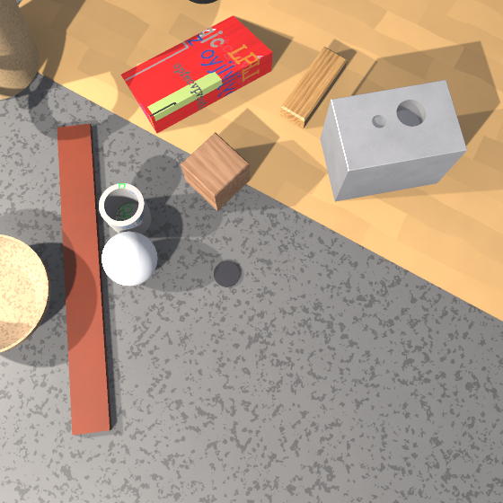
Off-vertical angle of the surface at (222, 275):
90 degrees
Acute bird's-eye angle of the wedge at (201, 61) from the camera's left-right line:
31 degrees
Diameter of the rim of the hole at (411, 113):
0.8 inches
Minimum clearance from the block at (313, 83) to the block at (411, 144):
0.6 inches
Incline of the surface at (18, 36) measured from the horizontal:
85 degrees
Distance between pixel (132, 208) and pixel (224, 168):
3.1 inches
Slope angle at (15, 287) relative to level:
0 degrees
